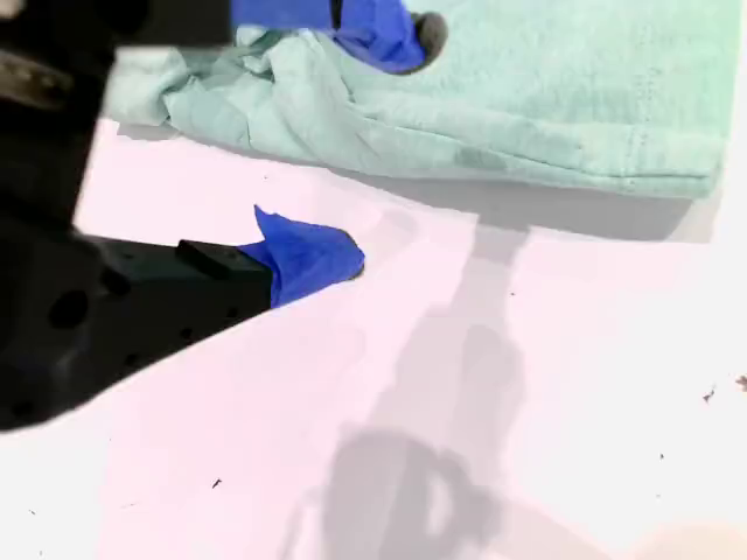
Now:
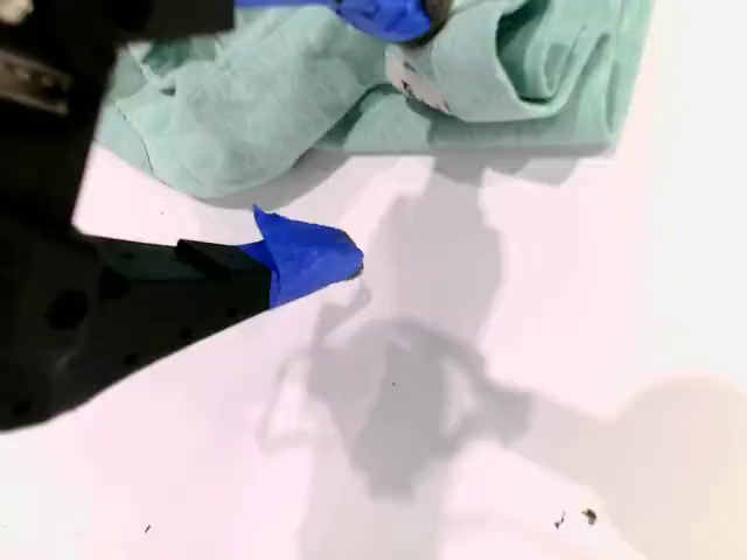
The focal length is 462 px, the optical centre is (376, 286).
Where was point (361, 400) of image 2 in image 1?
[463, 367]
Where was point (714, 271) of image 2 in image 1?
out of view
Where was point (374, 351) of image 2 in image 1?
[479, 318]
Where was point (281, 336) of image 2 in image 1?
[374, 314]
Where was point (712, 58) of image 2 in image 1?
out of view
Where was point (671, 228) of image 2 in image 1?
out of view
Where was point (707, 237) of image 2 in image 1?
out of view
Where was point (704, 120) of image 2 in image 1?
out of view
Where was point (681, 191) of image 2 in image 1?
out of view
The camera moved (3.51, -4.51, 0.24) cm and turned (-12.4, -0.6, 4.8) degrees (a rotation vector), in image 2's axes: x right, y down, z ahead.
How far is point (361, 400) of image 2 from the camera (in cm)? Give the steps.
Match in image 1: (463, 367)
Lens distortion: small
Corrected for the turn = (463, 367) rotated by (12.4, 0.6, -4.8) degrees = (469, 259)
Disparity in y = 259 - 400 = -141 px
Pixels from centre = 259 - 286 = -27 px
Depth = (focal length × move down - pixels from centre × move ahead) / disparity = (462 × (-4.51) - (-27) × 0.24) / (-141) = (-2083.62 - (-6.48)) / (-141) = -2077.14 / (-141) = 14.7 cm
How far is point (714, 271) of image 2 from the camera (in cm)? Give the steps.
Match in image 1: out of view, so can't triangulate
Estimated depth ≈ 9.9 cm
